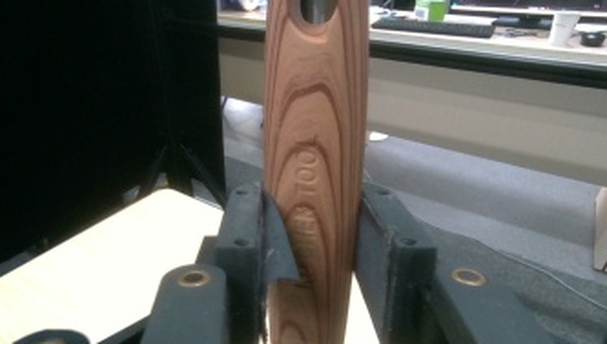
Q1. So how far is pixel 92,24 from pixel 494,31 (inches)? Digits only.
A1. 52.7

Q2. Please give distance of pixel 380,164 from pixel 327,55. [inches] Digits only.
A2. 82.2

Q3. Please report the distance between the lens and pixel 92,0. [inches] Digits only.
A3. 41.2

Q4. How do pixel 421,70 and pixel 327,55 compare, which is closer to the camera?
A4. pixel 327,55

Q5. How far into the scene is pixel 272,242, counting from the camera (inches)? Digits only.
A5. 3.5

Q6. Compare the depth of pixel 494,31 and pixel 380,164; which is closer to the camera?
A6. pixel 494,31

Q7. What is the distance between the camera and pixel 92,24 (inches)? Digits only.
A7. 41.8

